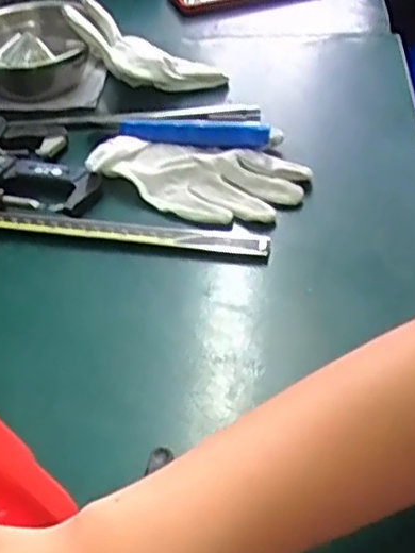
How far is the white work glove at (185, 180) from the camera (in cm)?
51.8
